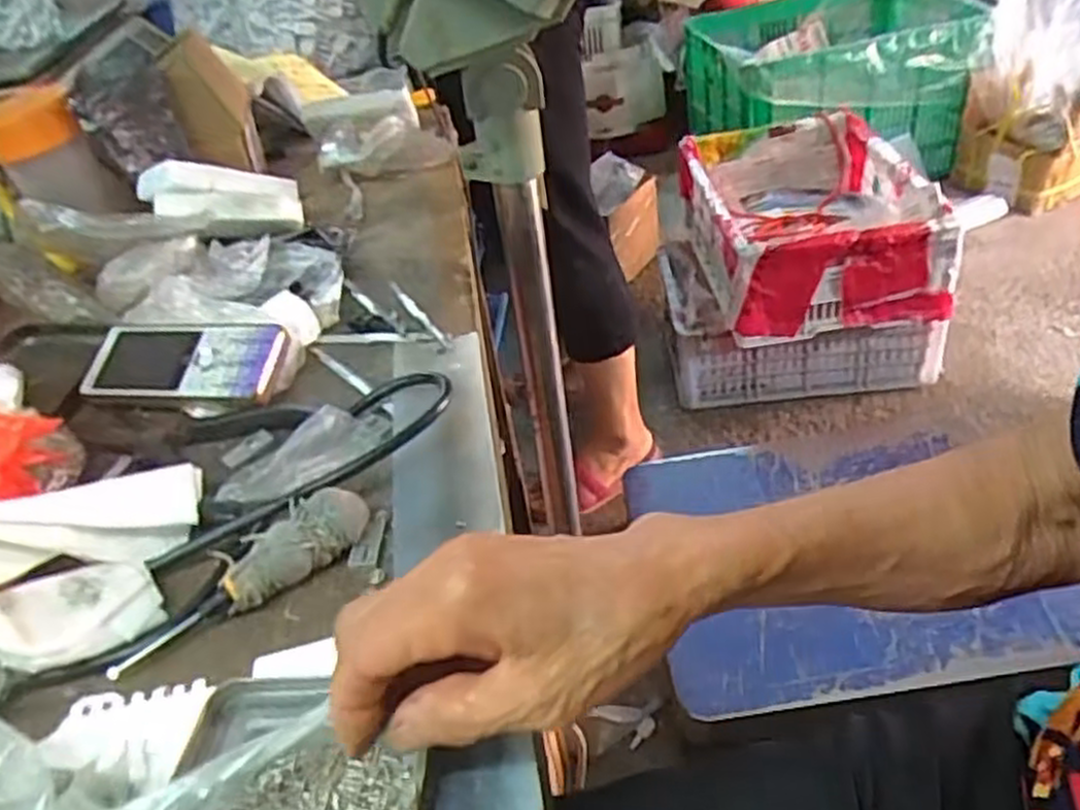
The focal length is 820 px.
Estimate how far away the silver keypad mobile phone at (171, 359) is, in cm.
49.7
